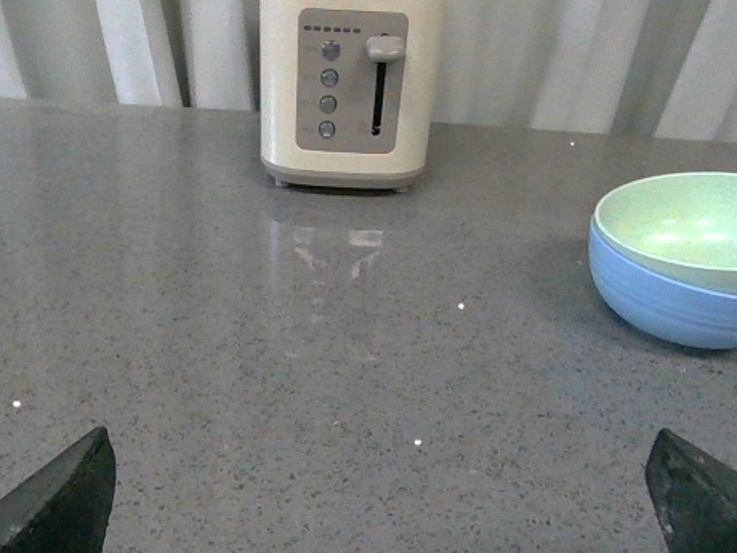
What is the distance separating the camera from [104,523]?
9.1cm

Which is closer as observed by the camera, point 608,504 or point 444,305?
point 608,504

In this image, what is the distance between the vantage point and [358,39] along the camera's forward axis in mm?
506

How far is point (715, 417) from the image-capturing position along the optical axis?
1.142 feet

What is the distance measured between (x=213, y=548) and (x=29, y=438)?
115mm

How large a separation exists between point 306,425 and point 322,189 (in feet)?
1.073

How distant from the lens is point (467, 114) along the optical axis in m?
0.827

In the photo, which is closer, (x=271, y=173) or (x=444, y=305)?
(x=444, y=305)

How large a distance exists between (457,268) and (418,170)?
13.4cm

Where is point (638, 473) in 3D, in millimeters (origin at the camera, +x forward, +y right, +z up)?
(305, 127, -93)

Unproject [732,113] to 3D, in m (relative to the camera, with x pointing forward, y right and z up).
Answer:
(0.822, 0.440, 0.197)

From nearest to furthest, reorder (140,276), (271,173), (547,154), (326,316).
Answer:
(326,316) < (140,276) < (271,173) < (547,154)

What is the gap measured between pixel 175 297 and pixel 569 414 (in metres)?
0.251

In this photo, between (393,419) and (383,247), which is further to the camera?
(383,247)

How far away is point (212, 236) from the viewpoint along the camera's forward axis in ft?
1.644

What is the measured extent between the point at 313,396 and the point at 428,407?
0.200ft

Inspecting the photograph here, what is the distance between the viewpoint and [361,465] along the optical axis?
294 mm

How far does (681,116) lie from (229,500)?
2.480 ft

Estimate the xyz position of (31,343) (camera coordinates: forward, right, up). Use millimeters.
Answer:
(356, -197, -39)

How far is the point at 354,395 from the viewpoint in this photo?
341 millimetres

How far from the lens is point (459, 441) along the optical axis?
1.031 ft

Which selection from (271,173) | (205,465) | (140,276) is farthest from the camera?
(271,173)

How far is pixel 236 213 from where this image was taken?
543mm
